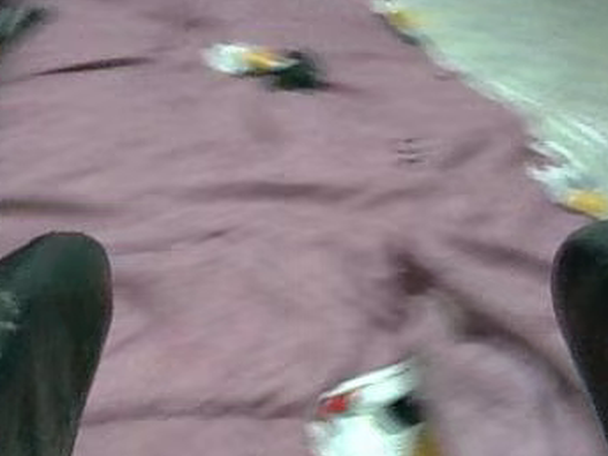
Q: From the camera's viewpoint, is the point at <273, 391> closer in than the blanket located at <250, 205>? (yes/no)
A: Yes
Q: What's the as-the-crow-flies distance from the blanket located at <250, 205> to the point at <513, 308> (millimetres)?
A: Roughly 197 mm
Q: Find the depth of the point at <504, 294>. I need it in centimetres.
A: Roughly 36.3 cm
